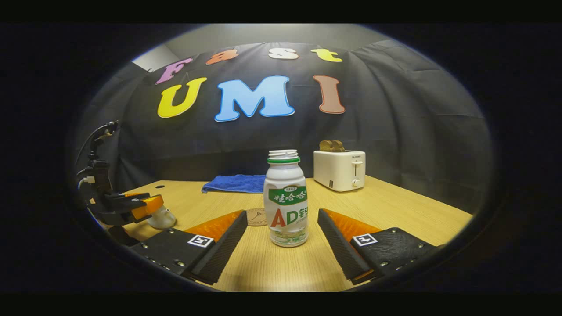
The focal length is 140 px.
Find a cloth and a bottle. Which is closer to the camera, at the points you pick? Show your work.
Cloth: at (243, 183), depth ≈ 50.0 cm
Bottle: at (286, 203), depth ≈ 16.4 cm
Compare the depths: 16.4 < 50.0
Closer to the camera: bottle
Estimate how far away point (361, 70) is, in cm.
59.9
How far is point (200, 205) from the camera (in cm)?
33.7
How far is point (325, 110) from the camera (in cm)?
62.4
